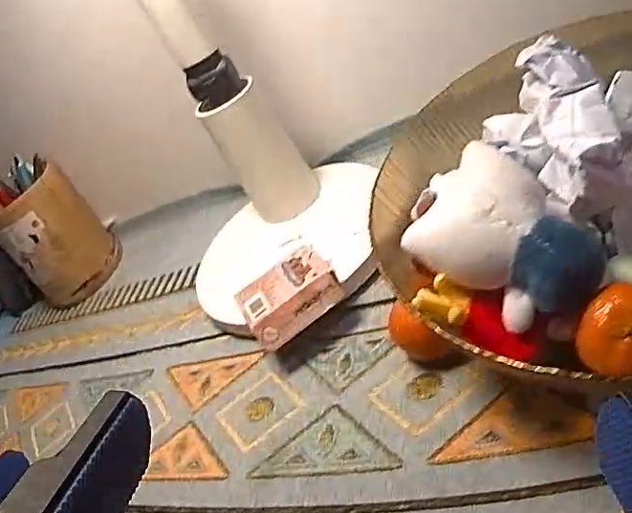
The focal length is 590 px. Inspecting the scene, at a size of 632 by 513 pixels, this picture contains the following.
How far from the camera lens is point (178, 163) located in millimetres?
526

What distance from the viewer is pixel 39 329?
54.9cm

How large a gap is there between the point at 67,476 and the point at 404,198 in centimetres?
25.2

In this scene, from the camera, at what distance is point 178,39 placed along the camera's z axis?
35.9 cm

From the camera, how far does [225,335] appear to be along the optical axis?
40.1 cm

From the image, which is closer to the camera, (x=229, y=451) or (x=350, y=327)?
(x=229, y=451)

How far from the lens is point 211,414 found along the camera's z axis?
34.8cm

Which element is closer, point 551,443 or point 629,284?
point 629,284

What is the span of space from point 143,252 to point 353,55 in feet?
0.898

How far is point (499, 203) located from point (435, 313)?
1.98 inches

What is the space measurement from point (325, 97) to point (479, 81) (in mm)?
142

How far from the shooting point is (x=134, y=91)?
1.578ft

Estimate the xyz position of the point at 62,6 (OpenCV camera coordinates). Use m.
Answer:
(-0.218, -0.207, 0.433)

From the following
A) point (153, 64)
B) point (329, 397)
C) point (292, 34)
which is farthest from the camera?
point (153, 64)

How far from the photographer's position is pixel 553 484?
21.8 centimetres

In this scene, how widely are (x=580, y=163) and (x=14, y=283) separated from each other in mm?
581

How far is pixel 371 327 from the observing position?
0.339 meters

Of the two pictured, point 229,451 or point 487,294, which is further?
point 229,451

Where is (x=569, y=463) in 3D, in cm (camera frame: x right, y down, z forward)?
(10.4, 8.8, 22.0)

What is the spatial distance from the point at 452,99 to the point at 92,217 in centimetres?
37.1

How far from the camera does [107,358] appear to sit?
449 millimetres

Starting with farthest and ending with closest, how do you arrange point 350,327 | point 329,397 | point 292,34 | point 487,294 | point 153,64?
point 153,64, point 292,34, point 350,327, point 329,397, point 487,294

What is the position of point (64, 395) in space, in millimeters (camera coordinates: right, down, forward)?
(-207, 114, 442)
